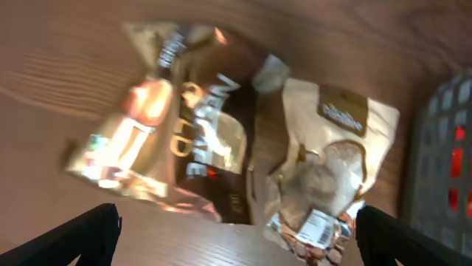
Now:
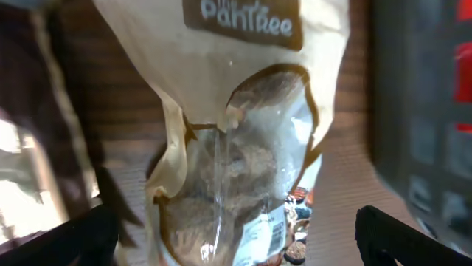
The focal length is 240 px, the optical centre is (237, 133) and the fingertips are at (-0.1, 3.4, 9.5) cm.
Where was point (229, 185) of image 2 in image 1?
[310, 191]
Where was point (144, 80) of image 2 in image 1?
[285, 129]
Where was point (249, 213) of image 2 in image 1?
[317, 208]
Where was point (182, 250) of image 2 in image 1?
[284, 205]
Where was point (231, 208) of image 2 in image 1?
[309, 200]
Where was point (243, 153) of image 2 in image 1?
[322, 177]
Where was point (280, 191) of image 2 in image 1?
[335, 209]
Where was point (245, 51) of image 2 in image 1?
[337, 130]
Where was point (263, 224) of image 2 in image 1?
[321, 220]
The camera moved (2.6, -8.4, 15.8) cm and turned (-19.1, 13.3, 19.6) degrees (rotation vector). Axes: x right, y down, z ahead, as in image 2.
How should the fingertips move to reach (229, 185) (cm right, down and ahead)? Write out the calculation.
Same point in image 1: (310, 191)
Lens distortion: small
Without the rotation = (310, 191) rotated by (19.1, -13.3, -19.6) degrees = (253, 93)
Disparity in y = 93 - 185 = -92 px
Pixels from centre = 93 - 133 = -40 px
Depth = (focal length * move down - pixels from centre * move ahead) / disparity = (240 * (-8.4) - (-40) * 15.8) / (-92) = (-2016 - (-632)) / (-92) = -1384 / (-92) = 15.0 cm
Right of the camera = (x - centre x) * depth / focal length = (229 - 237) * 15.0 / 240 = -0.5 cm
Down from the camera = (y - centre y) * depth / focal length = (185 - 133) * 15.0 / 240 = 3.2 cm
Offset = (right, down, depth) - fingertips = (-0.5, 3.2, 15.0) - (-0.1, 3.4, 9.5) = (-0.4, -0.2, 5.5) cm
Would closing now pinch that exact spot? no
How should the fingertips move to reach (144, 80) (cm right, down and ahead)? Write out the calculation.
Same point in image 1: (285, 129)
Lens distortion: small
Without the rotation = (285, 129) rotated by (19.1, -13.3, -19.6) degrees = (212, 40)
Disparity in x = 212 - 144 = 68 px
Pixels from centre = 212 - 237 = -25 px
Depth = (focal length * move right - pixels from centre * move ahead) / disparity = (240 * 2.6 - (-25) * 15.8) / 68 = (624 - (-395)) / 68 = 1019 / 68 = 15.0 cm
Right of the camera = (x - centre x) * depth / focal length = (144 - 237) * 15.0 / 240 = -5.8 cm
Down from the camera = (y - centre y) * depth / focal length = (80 - 133) * 15.0 / 240 = -3.3 cm
Offset = (right, down, depth) - fingertips = (-5.8, -3.3, 15.0) - (-0.1, 3.4, 9.5) = (-5.7, -6.7, 5.5) cm
Would closing now pinch that exact spot? no
